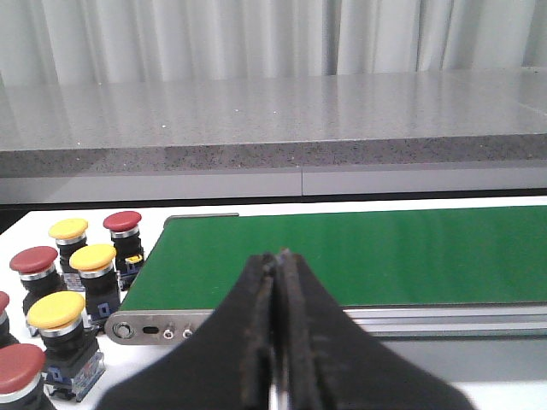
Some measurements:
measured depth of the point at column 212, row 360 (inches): 2.5
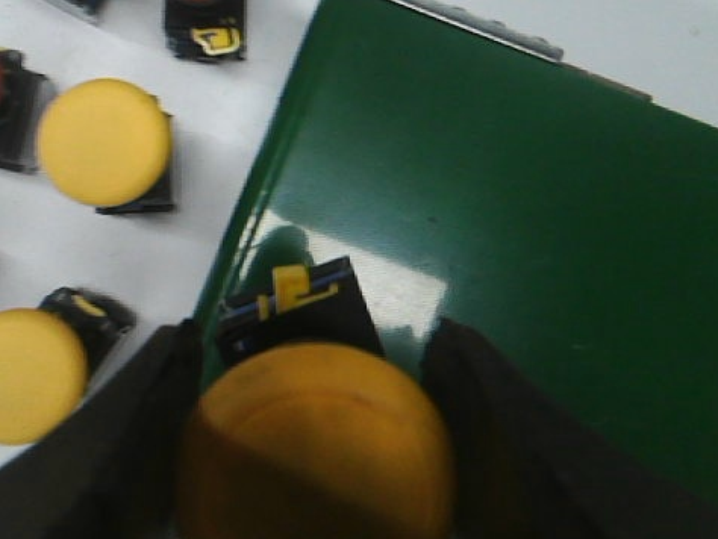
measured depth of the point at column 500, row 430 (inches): 3.3
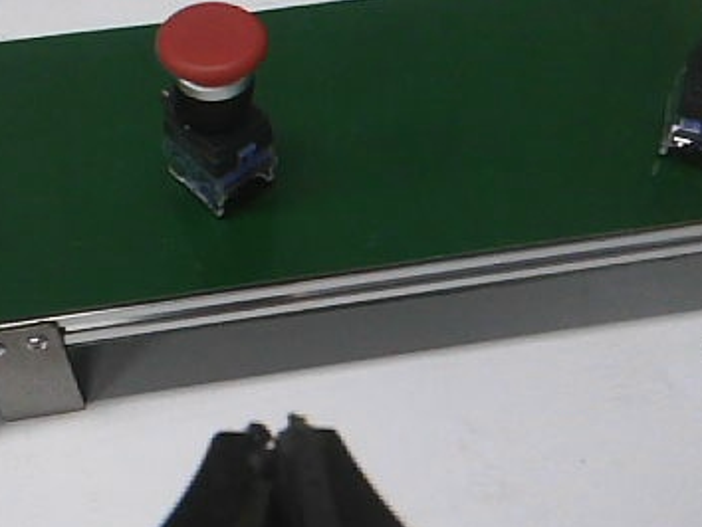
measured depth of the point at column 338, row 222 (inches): 15.2
